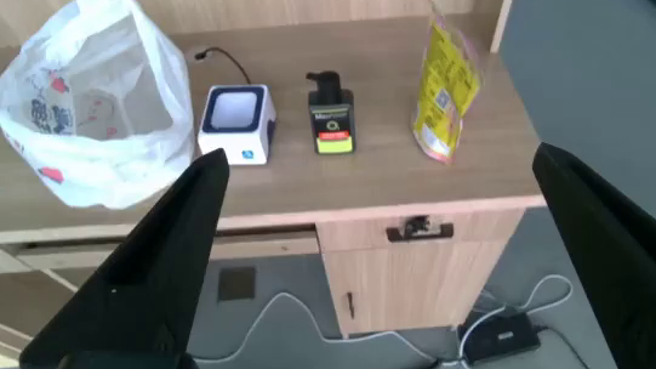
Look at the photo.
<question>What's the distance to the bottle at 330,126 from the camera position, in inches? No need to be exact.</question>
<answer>21 in</answer>
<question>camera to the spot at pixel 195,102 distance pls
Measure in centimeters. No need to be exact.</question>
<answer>69 cm</answer>
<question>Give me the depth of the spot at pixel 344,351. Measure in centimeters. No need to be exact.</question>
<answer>107 cm</answer>
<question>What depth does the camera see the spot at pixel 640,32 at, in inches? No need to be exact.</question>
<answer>73 in</answer>
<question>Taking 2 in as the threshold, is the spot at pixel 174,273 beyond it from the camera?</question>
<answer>yes</answer>
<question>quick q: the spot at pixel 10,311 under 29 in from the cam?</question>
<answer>no</answer>
